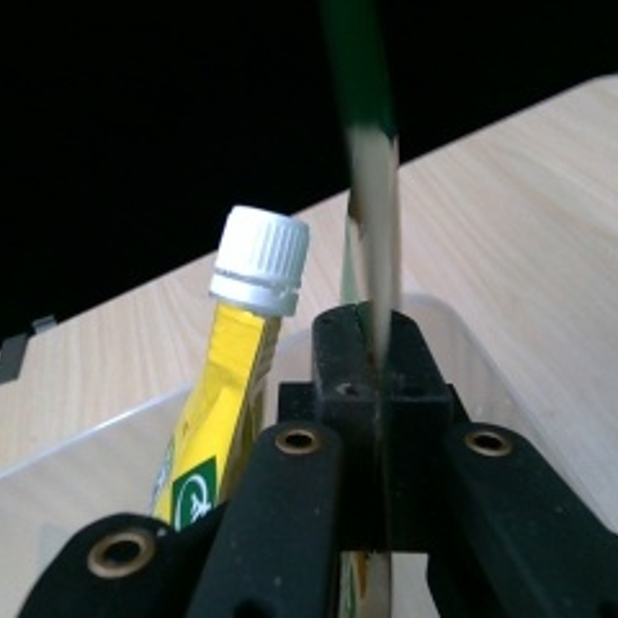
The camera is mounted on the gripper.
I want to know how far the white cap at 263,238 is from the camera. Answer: About 10.6 centimetres
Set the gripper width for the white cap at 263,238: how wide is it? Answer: About 1.6 centimetres
